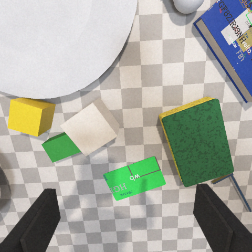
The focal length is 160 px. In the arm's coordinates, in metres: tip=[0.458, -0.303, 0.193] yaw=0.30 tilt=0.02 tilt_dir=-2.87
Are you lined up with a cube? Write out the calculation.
Cube: at (92, 127)
Spot straight below the gripper: (127, 127)
Offset right in the image ~ -0.038 m
Offset up in the image ~ 0.015 m
Image right, in the arm's axes = (cos(yaw), sin(yaw)) = (cos(0.30), sin(0.30)) = (0.955, 0.296)
Image up, in the arm's axes = (-sin(yaw), cos(yaw)) = (-0.296, 0.955)
Move = offset right * image right + offset up * image up = -0.038 * (0.955, 0.296) + 0.015 * (-0.296, 0.955) = (-0.041, 0.003) m
Goal = tip + move = (0.458, -0.303) + (-0.041, 0.003) = (0.417, -0.300) m
Length of the move = sqrt((-0.041)**2 + 0.003**2) = 0.041 m
Lined up (within 0.02 m)? 0.041 >= 0.02, so no
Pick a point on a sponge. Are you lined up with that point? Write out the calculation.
Sponge: at (198, 140)
Spot straight below the gripper: (127, 127)
Offset right in the image ~ 0.089 m
Offset up in the image ~ -0.012 m
Image right, in the arm's axes = (cos(yaw), sin(yaw)) = (cos(0.30), sin(0.30)) = (0.955, 0.296)
Image up, in the arm's axes = (-sin(yaw), cos(yaw)) = (-0.296, 0.955)
Move = offset right * image right + offset up * image up = 0.089 * (0.955, 0.296) + (-0.012) * (-0.296, 0.955) = (0.089, 0.015) m
Goal = tip + move = (0.458, -0.303) + (0.089, 0.015) = (0.547, -0.288) m
Length of the move = sqrt(0.089**2 + 0.015**2) = 0.090 m
Lined up (within 0.02 m)? 0.090 >= 0.02, so no
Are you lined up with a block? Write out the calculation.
Block: at (60, 147)
Spot straight below the gripper: (127, 127)
Offset right in the image ~ -0.088 m
Offset up in the image ~ -0.018 m
Image right, in the arm's axes = (cos(yaw), sin(yaw)) = (cos(0.30), sin(0.30)) = (0.955, 0.296)
Image up, in the arm's axes = (-sin(yaw), cos(yaw)) = (-0.296, 0.955)
Move = offset right * image right + offset up * image up = -0.088 * (0.955, 0.296) + (-0.018) * (-0.296, 0.955) = (-0.079, -0.043) m
Goal = tip + move = (0.458, -0.303) + (-0.079, -0.043) = (0.379, -0.346) m
Length of the move = sqrt((-0.079)**2 + (-0.043)**2) = 0.090 m
Lined up (within 0.02 m)? 0.090 >= 0.02, so no
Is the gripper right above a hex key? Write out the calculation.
Hex key: at (237, 187)
Spot straight below the gripper: (127, 127)
Offset right in the image ~ 0.168 m
Offset up in the image ~ -0.100 m
Image right, in the arm's axes = (cos(yaw), sin(yaw)) = (cos(0.30), sin(0.30)) = (0.955, 0.296)
Image up, in the arm's axes = (-sin(yaw), cos(yaw)) = (-0.296, 0.955)
Move = offset right * image right + offset up * image up = 0.168 * (0.955, 0.296) + (-0.100) * (-0.296, 0.955) = (0.190, -0.046) m
Goal = tip + move = (0.458, -0.303) + (0.190, -0.046) = (0.648, -0.349) m
Length of the move = sqrt(0.190**2 + (-0.046)**2) = 0.195 m
Lined up (within 0.02 m)? 0.195 >= 0.02, so no
